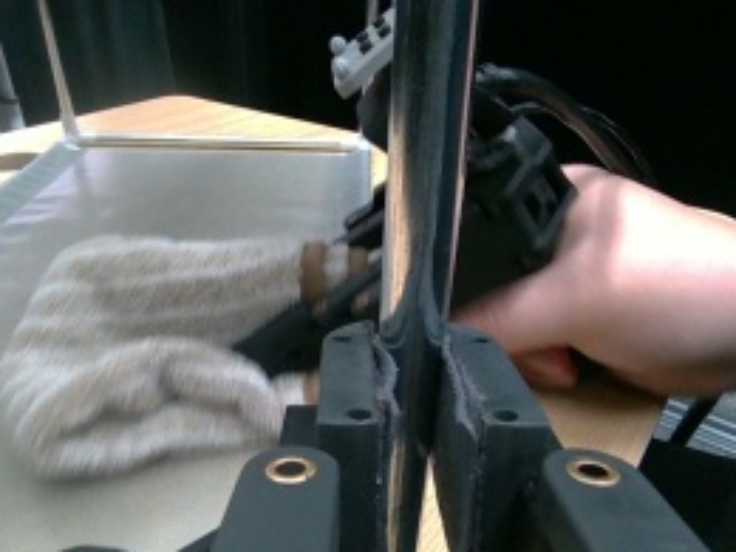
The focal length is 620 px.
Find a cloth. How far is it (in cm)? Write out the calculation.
Pixel: (125, 389)
Opposite edges: (175, 451), (179, 241)
Apparent size = √((179 - 175)² + (451 - 241)²) = 210 px
Physical size ≈ 7.9 cm
Distance from the camera = focal length · physical size / apparent size = 620 · 7.9 / 210 = 23.3 cm
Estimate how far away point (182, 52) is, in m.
1.423
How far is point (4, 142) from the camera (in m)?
0.555
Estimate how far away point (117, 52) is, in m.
2.140
